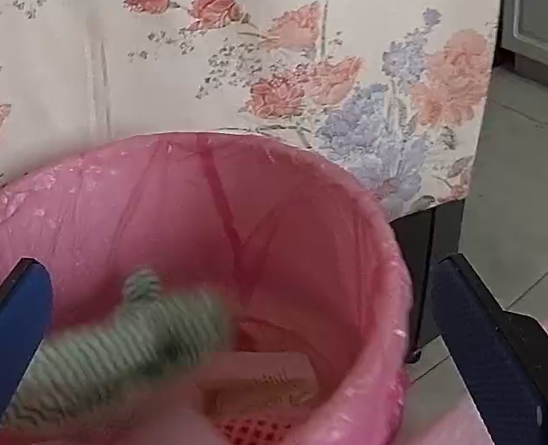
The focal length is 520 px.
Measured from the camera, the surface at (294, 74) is 0.425 metres away.
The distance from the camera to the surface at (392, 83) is 0.495 metres.
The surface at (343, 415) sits 0.157 metres from the camera.
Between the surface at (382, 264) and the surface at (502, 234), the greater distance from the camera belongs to the surface at (502, 234).
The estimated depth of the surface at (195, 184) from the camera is 0.329 metres.
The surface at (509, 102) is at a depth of 1.671 metres.
